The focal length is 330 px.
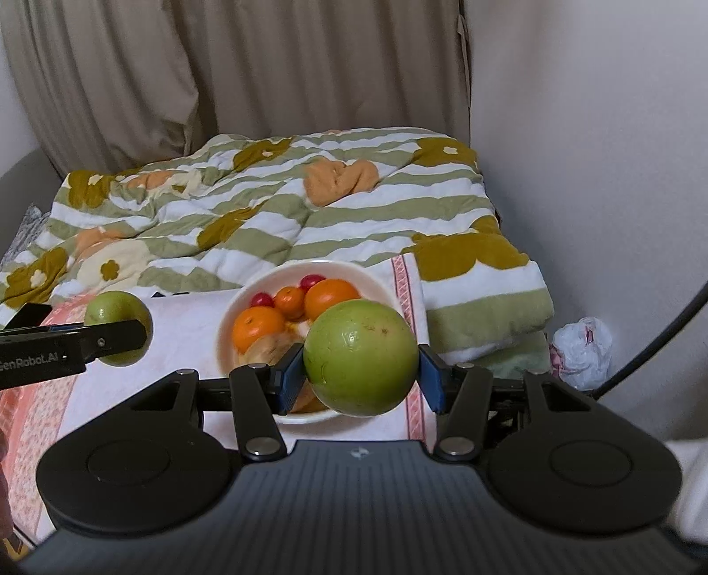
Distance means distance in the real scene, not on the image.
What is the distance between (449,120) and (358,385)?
1398 millimetres

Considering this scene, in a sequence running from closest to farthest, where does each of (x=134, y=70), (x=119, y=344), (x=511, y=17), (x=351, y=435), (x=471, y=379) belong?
(x=471, y=379) < (x=119, y=344) < (x=351, y=435) < (x=511, y=17) < (x=134, y=70)

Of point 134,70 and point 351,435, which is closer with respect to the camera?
point 351,435

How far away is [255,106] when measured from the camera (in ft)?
4.177

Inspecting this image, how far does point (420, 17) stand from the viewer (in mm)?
982

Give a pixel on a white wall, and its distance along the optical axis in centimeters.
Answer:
[598,155], 50.1 centimeters

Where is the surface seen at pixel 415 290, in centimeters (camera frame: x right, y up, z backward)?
(6.8, -1.8, -38.8)

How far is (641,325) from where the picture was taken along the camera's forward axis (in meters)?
0.437

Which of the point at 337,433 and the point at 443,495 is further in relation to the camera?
the point at 337,433

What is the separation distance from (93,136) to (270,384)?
178.1 cm

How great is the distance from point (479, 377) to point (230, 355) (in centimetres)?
29.9

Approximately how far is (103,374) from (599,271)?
2.938 feet

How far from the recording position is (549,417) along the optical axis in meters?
0.061

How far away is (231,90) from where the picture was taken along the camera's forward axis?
3.835ft

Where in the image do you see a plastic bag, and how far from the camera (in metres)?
(580, 345), 0.572 metres

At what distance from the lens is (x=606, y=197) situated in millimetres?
504

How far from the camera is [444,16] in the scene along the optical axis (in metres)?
0.942

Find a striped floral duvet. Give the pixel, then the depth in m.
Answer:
(275, 212), 0.794 m

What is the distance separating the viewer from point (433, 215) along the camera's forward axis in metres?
0.773

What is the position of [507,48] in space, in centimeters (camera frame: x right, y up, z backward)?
(43.2, 65.7, -72.2)
